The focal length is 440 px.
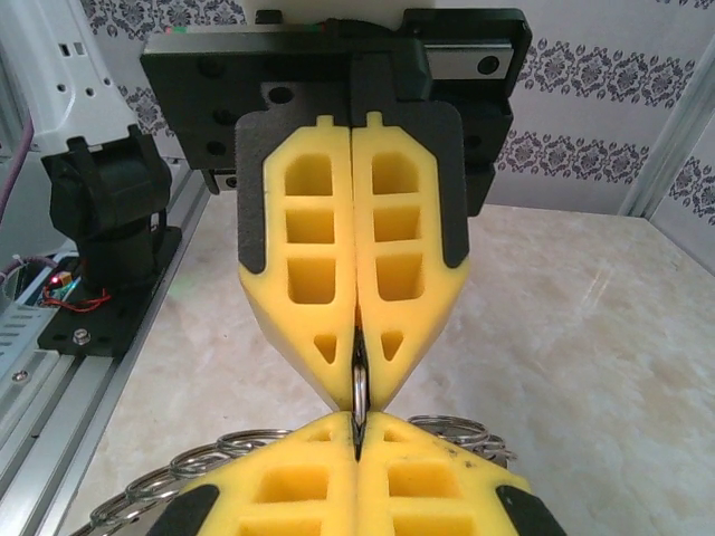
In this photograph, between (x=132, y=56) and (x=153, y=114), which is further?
(x=153, y=114)

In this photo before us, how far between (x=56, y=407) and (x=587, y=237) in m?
0.676

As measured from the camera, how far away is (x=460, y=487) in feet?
0.213

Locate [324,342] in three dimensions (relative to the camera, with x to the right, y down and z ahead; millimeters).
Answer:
(-7, 15, 94)

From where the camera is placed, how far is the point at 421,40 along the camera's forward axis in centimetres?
12.2

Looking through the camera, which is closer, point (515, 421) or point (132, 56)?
point (515, 421)

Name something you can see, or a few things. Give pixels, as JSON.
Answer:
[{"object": "pinched ring", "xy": [359, 391]}]

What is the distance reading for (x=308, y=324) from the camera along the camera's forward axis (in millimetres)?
93

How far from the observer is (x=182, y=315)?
413 mm

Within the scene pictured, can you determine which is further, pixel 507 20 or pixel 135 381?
pixel 135 381

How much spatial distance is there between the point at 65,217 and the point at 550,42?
2.148 ft

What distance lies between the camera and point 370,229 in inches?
3.79

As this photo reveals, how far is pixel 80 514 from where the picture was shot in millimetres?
265

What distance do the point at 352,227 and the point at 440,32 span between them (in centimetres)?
6.7

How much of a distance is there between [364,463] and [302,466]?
10mm

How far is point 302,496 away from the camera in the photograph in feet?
0.237

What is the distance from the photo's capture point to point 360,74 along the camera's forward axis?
10.5 centimetres

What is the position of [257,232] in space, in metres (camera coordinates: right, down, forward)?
(-0.022, -0.009, 0.095)
